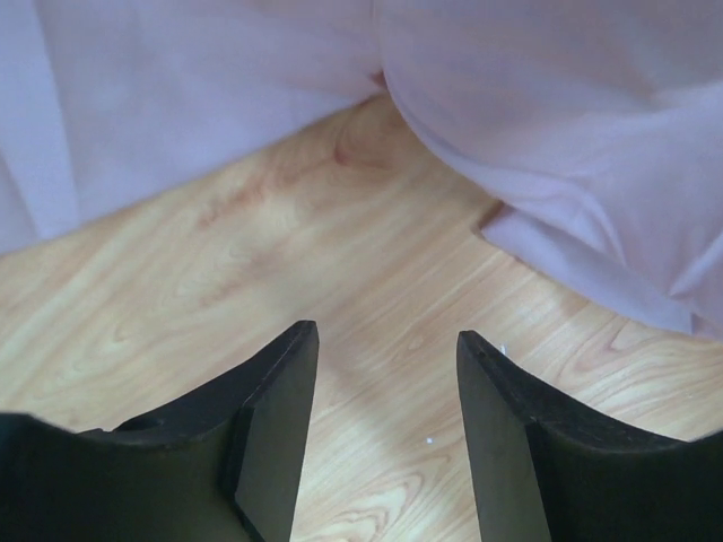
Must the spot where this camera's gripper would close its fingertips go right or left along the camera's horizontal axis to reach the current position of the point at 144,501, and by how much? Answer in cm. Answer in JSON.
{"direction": "left", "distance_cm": 3.1}

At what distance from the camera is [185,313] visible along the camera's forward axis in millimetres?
286

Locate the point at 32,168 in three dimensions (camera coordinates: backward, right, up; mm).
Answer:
(-237, -155, 48)

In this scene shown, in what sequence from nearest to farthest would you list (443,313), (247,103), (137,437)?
1. (137,437)
2. (247,103)
3. (443,313)

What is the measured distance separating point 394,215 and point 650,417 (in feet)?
0.578

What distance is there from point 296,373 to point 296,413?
0.033ft

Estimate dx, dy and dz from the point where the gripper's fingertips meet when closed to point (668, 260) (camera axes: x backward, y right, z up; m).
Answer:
(-0.036, 0.113, 0.024)

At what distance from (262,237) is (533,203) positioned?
5.84 inches

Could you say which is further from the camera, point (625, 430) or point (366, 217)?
point (366, 217)

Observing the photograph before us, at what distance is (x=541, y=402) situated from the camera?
0.086 metres

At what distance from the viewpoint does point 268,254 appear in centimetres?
27.9

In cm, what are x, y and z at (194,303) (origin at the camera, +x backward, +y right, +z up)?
(-28.6, -9.6, -1.9)

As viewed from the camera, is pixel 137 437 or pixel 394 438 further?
pixel 394 438

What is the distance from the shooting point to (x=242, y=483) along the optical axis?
7.7cm

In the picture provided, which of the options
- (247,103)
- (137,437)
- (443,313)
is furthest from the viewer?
(443,313)

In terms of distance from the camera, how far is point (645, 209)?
183mm

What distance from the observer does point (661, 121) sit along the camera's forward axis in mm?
154

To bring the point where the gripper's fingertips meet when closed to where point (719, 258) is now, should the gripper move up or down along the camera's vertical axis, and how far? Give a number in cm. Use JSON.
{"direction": "up", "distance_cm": 2.5}

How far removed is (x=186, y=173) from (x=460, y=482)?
0.750 ft

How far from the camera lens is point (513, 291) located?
26.1 centimetres

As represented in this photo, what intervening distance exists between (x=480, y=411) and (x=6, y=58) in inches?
8.12

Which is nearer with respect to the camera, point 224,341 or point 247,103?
point 247,103

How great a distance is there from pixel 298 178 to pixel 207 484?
228 millimetres

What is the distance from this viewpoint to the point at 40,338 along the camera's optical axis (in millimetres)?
299

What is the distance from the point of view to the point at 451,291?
26.6 centimetres

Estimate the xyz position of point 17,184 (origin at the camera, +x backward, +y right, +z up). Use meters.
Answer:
(-0.244, -0.167, 0.042)

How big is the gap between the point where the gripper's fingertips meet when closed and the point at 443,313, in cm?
12.4
